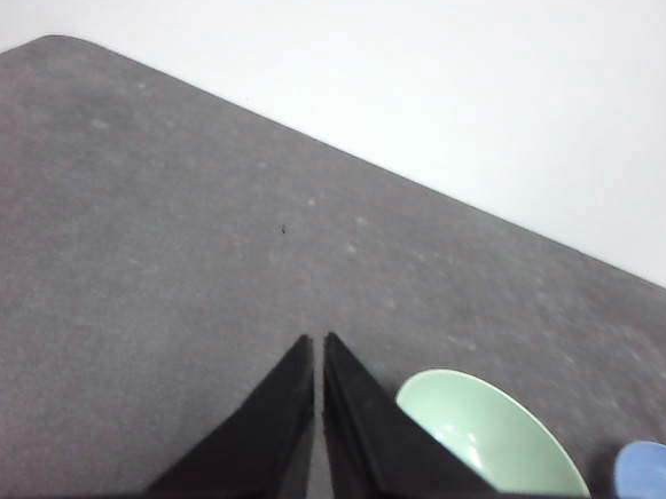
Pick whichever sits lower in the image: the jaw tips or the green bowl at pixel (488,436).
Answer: the green bowl at pixel (488,436)
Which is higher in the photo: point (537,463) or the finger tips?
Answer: the finger tips
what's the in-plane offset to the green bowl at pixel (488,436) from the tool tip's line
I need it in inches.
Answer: right 4.6 and down 7.7
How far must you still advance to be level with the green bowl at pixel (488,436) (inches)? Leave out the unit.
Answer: 7.2
